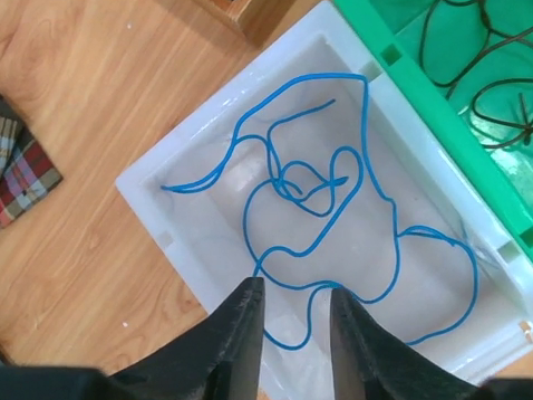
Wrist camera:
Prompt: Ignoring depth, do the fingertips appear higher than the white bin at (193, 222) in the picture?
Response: No.

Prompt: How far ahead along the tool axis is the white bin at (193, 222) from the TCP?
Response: Around 7.1 cm forward.

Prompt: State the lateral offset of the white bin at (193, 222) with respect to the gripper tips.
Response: It's 5.1 cm left.

